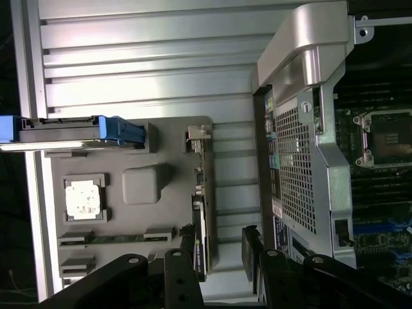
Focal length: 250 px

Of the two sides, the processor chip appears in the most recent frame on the left.
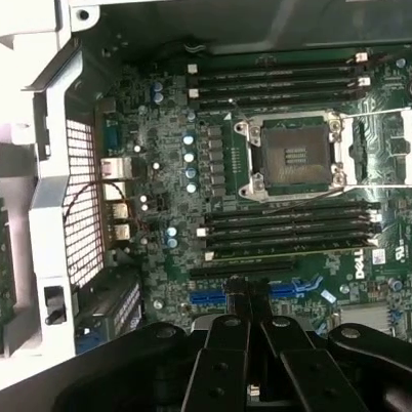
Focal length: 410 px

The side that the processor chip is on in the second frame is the right.
